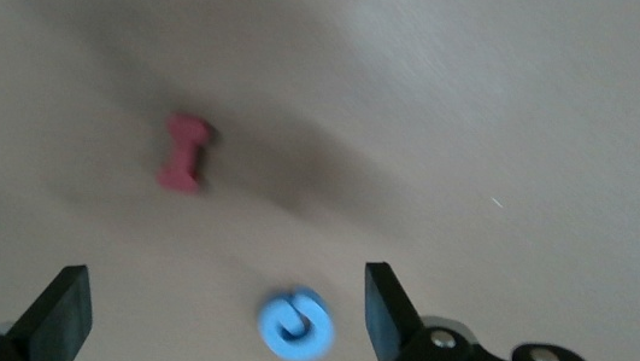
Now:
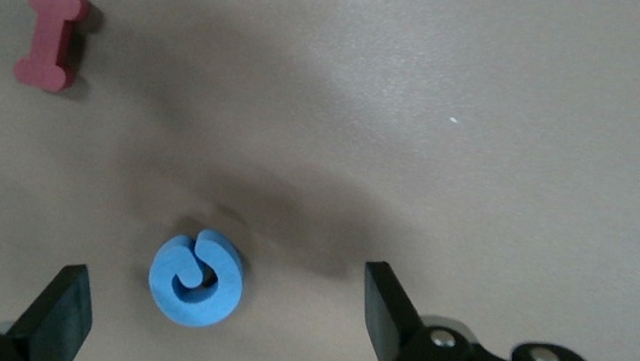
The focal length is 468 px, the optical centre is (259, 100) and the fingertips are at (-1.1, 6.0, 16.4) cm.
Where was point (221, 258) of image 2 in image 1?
[312, 308]
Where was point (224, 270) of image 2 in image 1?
[317, 317]
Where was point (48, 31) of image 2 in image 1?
[183, 153]
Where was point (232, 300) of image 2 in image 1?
[325, 341]
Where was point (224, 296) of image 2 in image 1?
[319, 338]
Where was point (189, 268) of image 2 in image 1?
[290, 317]
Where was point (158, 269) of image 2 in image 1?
[265, 318]
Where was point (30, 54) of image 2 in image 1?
[170, 169]
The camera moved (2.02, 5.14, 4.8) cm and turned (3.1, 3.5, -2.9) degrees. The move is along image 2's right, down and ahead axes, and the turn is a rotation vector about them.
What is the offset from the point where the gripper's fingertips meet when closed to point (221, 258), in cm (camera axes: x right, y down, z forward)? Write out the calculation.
Same point in image 1: (312, 308)
Lens distortion: small
Without the rotation = (312, 308) rotated by (-3.1, -3.5, 2.9) degrees = (273, 340)
Shift in y = 340 - 258 = 82 px
Pixels from centre = 340 - 100 = 240 px
Depth = (focal length · move down - pixels from centre · move ahead) / shift = (468 · 5.14 - 240 · 4.8) / 82 = (2405.52 - 1152) / 82 = 1253.52 / 82 = 15.3 cm
Right of the camera = (x - centre x) · depth / focal length = (221 - 259) · 15.3 / 468 = -1.2 cm
Down from the camera = (y - centre y) · depth / focal length = (258 - 100) · 15.3 / 468 = 5.2 cm
From the fingertips = (right, down, depth) - fingertips = (-1.2, 5.2, 15.3) - (-1.1, 6.0, 16.4) = (-0.1, -0.8, -1.1) cm
If I closed now, would that point be between the fingertips? yes
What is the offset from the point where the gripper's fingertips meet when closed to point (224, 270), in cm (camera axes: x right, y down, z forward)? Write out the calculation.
Same point in image 1: (317, 317)
Lens distortion: small
Without the rotation = (317, 317) rotated by (-3.1, -3.5, 2.9) degrees = (277, 349)
Shift in y = 349 - 270 = 79 px
Pixels from centre = 349 - 100 = 249 px
Depth = (focal length · move down - pixels from centre · move ahead) / shift = (468 · 5.14 - 249 · 4.8) / 79 = (2405.52 - 1195.2) / 79 = 1210.32 / 79 = 15.3 cm
Right of the camera = (x - centre x) · depth / focal length = (224 - 259) · 15.3 / 468 = -1.1 cm
Down from the camera = (y - centre y) · depth / focal length = (270 - 100) · 15.3 / 468 = 5.6 cm
From the fingertips = (right, down, depth) - fingertips = (-1.1, 5.6, 15.3) - (-1.1, 6.0, 16.4) = (0.0, -0.4, -1.1) cm
If I closed now, would that point be between the fingertips? yes
